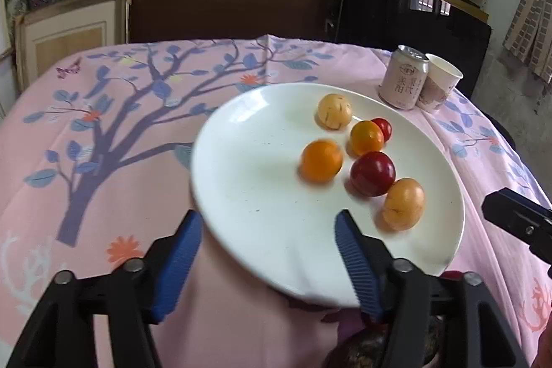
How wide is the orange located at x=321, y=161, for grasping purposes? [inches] 1.4 inches
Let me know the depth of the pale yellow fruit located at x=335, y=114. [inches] 10.9 inches
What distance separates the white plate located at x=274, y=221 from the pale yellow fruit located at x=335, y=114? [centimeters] 14.3 centimeters
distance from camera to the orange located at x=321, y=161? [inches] 8.2 inches
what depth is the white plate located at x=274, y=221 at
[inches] 7.7 inches
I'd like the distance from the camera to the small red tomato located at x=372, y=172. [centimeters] 20.3 centimeters
